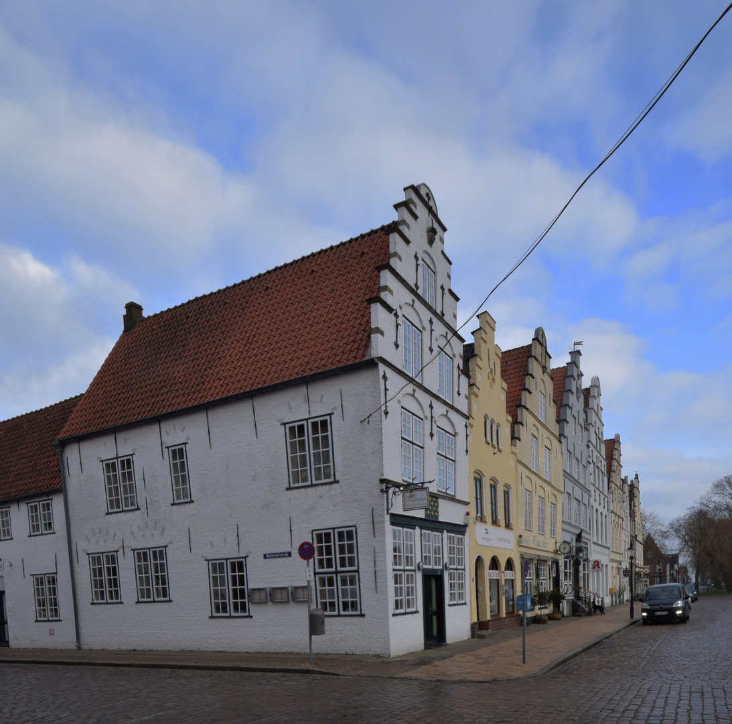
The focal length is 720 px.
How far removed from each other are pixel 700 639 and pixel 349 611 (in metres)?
11.4

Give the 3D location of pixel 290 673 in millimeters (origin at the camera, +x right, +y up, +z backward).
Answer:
(-1619, -6654, -15312)

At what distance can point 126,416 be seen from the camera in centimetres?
2303

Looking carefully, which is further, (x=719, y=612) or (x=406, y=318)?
(x=719, y=612)

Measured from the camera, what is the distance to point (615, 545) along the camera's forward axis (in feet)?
197

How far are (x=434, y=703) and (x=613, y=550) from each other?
5091 centimetres

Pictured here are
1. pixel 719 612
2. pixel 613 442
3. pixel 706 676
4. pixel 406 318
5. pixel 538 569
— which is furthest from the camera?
pixel 613 442

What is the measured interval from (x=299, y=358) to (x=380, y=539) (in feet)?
17.4

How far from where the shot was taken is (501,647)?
19375 mm

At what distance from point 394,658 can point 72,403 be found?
58.4ft

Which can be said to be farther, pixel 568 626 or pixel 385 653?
pixel 568 626

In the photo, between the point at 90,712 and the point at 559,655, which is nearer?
the point at 90,712

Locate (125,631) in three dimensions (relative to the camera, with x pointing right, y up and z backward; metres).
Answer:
(-7.44, -8.34, -22.14)

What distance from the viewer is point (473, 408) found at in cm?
2516

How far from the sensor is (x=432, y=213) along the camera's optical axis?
73.1ft

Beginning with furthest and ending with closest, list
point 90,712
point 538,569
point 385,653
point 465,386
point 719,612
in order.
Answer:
point 719,612
point 538,569
point 465,386
point 385,653
point 90,712

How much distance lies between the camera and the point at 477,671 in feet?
48.2

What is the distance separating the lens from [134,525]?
881 inches

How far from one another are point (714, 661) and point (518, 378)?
18833mm

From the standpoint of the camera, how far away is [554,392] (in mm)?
43531

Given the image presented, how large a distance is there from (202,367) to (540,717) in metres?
15.2

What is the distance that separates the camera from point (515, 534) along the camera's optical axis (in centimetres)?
2898

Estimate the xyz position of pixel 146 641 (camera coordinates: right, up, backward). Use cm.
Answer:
(-660, -840, -2150)
